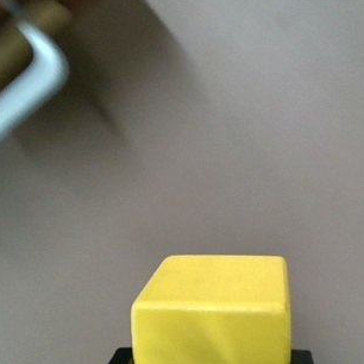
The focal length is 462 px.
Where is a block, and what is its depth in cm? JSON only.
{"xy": [212, 348], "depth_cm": 13.8}
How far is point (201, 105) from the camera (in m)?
0.42
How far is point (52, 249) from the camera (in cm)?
44.7
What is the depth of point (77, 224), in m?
0.44
